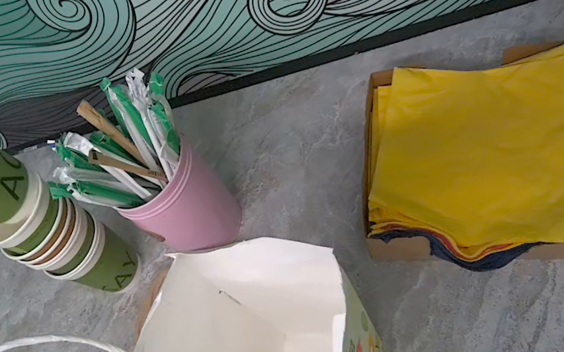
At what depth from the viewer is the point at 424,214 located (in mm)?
460

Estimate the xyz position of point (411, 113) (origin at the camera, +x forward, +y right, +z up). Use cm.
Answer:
(53.1, 14.6, 6.3)

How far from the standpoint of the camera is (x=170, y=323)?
0.282 meters

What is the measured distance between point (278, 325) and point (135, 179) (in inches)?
8.50

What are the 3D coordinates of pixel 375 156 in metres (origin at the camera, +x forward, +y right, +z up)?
(0.514, 0.103, 0.018)

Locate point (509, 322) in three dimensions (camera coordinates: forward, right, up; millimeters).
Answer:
(439, 219, -135)

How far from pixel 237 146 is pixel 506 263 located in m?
0.374

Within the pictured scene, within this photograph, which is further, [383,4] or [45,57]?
[45,57]

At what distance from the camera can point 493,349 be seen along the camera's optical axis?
43.2 centimetres

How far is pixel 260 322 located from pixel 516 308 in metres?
0.248

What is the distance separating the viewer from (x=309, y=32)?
2.255 ft

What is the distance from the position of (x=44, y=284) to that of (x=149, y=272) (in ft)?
0.639

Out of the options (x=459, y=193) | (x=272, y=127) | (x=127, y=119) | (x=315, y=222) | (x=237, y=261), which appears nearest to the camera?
(x=237, y=261)

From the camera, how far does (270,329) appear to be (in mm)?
460

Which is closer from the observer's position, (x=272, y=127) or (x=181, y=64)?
(x=272, y=127)

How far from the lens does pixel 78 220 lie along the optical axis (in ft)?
1.606

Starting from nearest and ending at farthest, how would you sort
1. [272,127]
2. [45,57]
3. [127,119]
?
[127,119]
[272,127]
[45,57]

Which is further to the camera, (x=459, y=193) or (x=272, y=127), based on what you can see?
(x=272, y=127)

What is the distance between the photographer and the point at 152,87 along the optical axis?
44.2 cm

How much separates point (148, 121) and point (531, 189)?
375 millimetres

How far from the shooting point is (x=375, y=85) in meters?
0.548

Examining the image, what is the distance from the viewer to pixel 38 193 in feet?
1.456

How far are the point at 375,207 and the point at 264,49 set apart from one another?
345 mm
